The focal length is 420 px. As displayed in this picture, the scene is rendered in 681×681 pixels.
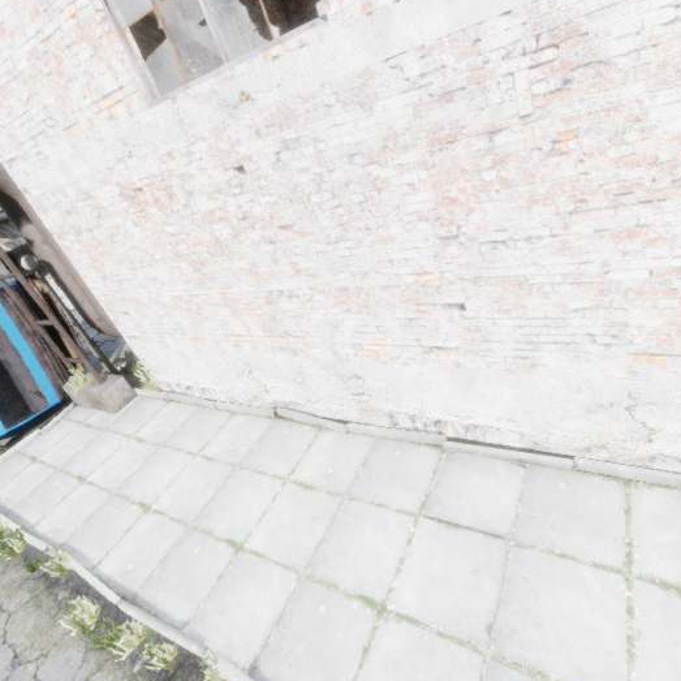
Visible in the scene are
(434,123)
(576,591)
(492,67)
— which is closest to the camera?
(492,67)

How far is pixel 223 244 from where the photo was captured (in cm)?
547

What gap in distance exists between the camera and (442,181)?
357 cm

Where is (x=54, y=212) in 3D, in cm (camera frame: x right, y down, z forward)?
(-479, -216, 704)

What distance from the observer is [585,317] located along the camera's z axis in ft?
12.1

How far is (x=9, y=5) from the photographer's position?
15.5 ft

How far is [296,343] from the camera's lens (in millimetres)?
5998

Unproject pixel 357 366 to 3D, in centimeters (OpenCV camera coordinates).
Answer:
(24, 34, 566)

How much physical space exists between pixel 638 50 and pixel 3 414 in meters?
13.4

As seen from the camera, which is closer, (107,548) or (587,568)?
(587,568)

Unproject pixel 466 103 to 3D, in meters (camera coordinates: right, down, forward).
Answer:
(0.99, -1.84, 3.10)

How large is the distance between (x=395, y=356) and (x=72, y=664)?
4927 mm

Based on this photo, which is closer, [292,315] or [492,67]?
[492,67]

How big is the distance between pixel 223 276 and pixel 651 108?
4.99 m

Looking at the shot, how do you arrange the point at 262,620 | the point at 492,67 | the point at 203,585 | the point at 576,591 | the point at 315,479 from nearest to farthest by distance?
the point at 492,67, the point at 576,591, the point at 262,620, the point at 203,585, the point at 315,479

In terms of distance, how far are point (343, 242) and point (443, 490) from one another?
3.08m

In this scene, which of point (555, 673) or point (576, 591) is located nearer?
point (555, 673)

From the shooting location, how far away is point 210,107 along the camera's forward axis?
426 centimetres

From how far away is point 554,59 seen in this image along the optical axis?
8.81 ft

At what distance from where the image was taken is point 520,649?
356cm

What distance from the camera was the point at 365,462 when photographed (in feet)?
18.9

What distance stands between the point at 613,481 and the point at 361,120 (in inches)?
174

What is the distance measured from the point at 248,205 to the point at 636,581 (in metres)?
5.30
